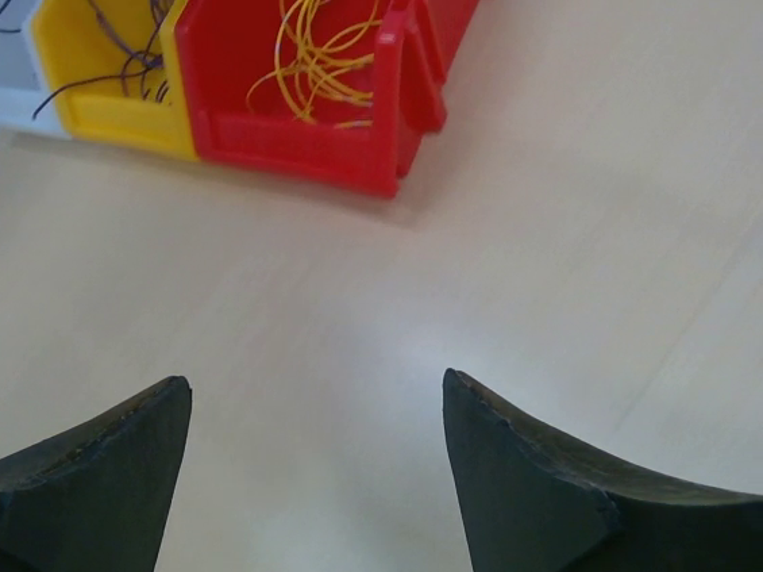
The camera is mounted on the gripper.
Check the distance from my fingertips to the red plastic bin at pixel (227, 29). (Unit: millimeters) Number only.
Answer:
229
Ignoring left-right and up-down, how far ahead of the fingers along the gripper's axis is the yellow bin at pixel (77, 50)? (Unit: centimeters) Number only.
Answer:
28.8
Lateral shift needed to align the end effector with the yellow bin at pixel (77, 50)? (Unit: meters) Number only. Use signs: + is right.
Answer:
-0.167
